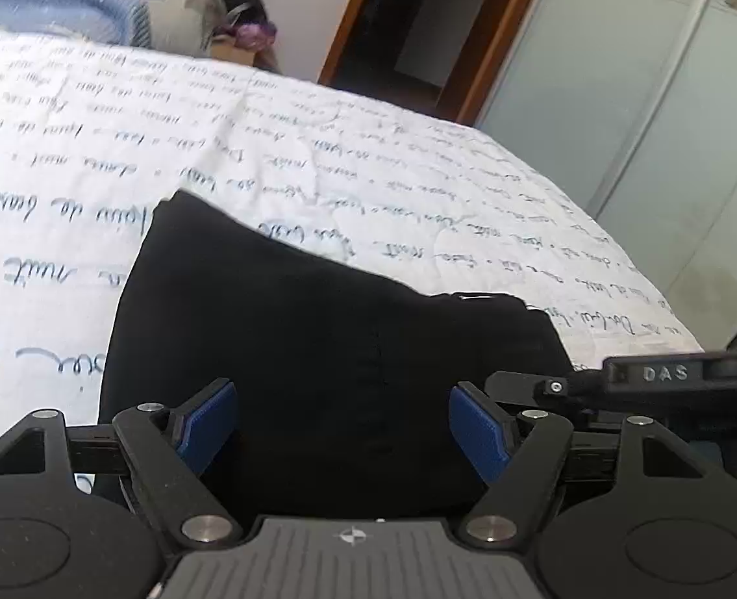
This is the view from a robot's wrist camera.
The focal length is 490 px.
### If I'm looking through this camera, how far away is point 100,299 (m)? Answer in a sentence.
It's roughly 0.243 m from the lens.

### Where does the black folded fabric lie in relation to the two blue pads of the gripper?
Between and beyond them

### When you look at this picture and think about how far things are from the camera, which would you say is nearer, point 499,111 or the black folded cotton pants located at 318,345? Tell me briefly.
The black folded cotton pants located at 318,345, it seems.

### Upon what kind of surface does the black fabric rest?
White cloth printed with cursive writing

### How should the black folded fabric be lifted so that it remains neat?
Pinch the layers together and lift slowly

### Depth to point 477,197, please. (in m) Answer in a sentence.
Its depth is about 0.586 m.

